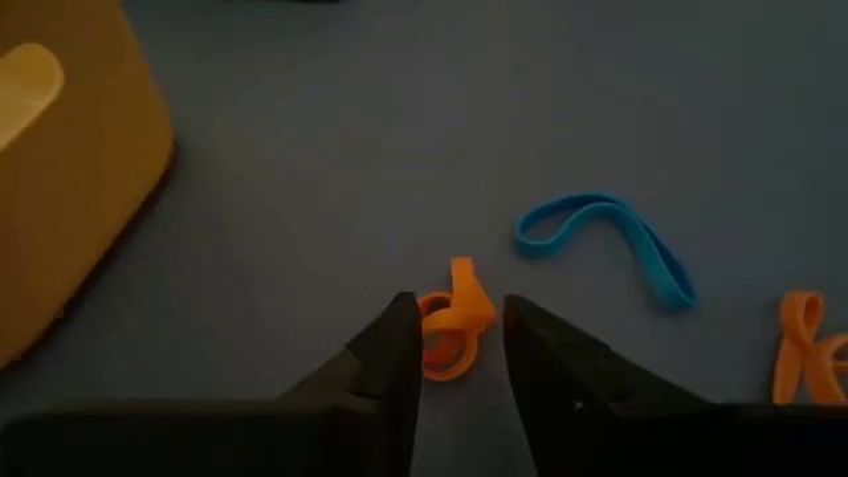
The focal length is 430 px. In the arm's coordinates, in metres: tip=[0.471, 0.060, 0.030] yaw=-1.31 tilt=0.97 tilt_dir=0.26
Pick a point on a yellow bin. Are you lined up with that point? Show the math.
Yellow bin: pixel (86, 137)
Where the gripper would land, going straight down: (465, 322)
Error right in the picture ≈ -0.106 m
Error up in the picture ≈ 0.045 m
Picture right, in the arm's axes = (cos(yaw), sin(yaw)) = (cos(-1.31), sin(-1.31)) = (0.258, -0.966)
Picture up, in the arm's axes = (-sin(yaw), cos(yaw)) = (0.966, 0.258)
Move = error right * picture right + error up * picture up = -0.106 * (0.258, -0.966) + 0.045 * (0.966, 0.258) = (0.016, 0.114) m
Target = tip + move = (0.471, 0.060) + (0.016, 0.114) = (0.487, 0.174) m
Distance to move = sqrt(0.016^2 + 0.114^2) = 0.115 m
Lined up (within 0.02 m)? 0.115 >= 0.02, so no
